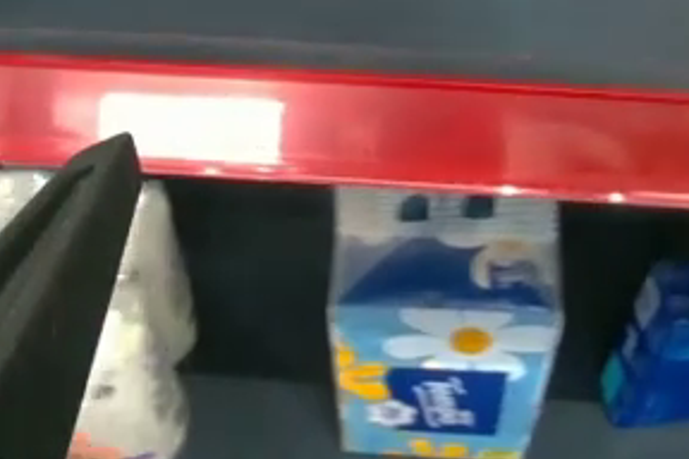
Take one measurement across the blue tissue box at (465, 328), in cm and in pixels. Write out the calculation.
Physical size: about 12.5 cm
Opposite edges: (328, 319), (557, 334)
Size in pixels = sqrt((557 - 328)^2 + (334 - 319)^2) = 229 px
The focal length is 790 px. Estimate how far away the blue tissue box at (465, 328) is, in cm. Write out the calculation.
Distance = focal length * physical size / size in pixels = 790 * 12.5 / 229 = 43.1 cm
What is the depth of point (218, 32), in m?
0.250
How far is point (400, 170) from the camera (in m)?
0.255
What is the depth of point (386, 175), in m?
0.255
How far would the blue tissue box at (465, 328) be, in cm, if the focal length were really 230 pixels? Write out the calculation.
Distance = focal length * physical size / size in pixels = 230 * 12.5 / 229 = 12.6 cm
